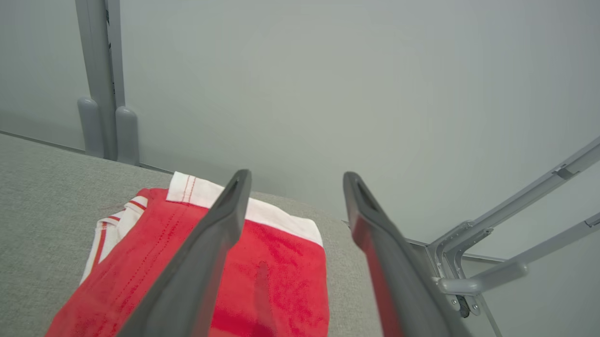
Let me know the depth of the spot at x=283, y=171. Give it in millimeters. Return JSON. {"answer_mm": 627}
i need the depth for the grey post seen at x=106, y=90
Give it in millimeters. Return JSON. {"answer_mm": 443}
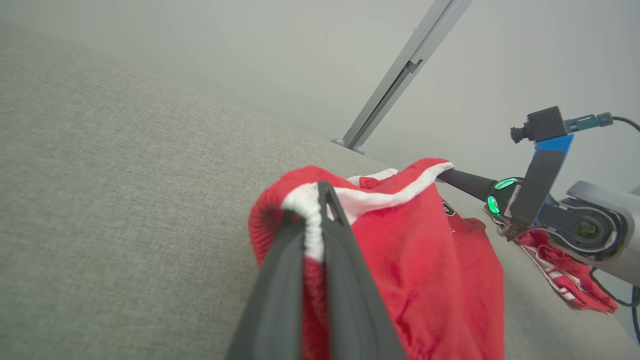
Let me know the depth of the spot at x=279, y=57. Give it in millimeters. Return JSON. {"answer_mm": 543}
i need the depth for the spot at x=205, y=141
Give it in millimeters. Return JSON. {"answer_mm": 224}
